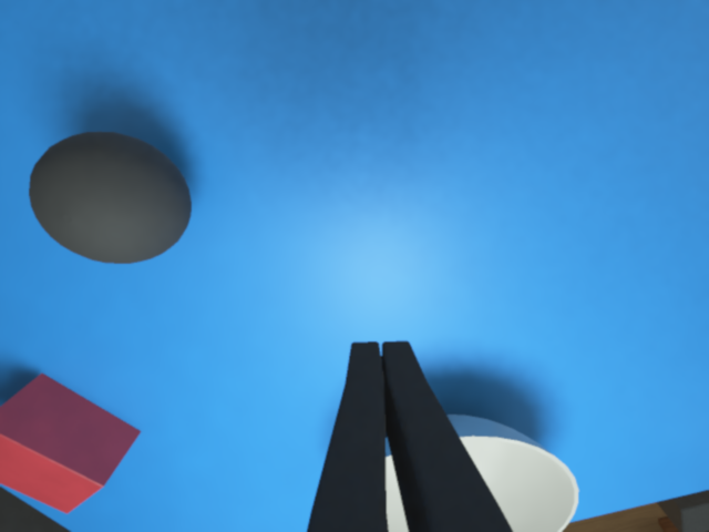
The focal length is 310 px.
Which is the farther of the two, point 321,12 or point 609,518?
point 609,518

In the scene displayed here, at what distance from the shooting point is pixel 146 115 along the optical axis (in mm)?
178

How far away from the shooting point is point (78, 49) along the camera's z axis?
165 millimetres

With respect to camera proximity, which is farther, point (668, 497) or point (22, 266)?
point (668, 497)

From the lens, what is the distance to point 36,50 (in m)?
0.165

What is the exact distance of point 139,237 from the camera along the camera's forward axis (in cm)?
14.9

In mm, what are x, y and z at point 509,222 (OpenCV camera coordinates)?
(101, -29, 205)

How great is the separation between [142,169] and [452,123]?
16.3cm

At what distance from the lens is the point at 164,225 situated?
15.6 centimetres

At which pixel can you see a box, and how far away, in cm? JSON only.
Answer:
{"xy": [59, 444], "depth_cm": 23.9}

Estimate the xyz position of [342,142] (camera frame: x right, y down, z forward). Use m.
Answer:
(-0.007, -0.072, 0.184)

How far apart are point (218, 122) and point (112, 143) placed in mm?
56

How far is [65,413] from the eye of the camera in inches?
9.97

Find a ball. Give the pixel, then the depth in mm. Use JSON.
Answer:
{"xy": [110, 197], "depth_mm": 136}

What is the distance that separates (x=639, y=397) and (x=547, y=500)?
0.119 meters

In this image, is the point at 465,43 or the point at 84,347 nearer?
the point at 465,43

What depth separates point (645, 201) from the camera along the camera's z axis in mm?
199

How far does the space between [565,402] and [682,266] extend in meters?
0.139

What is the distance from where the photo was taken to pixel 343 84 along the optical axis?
172 millimetres
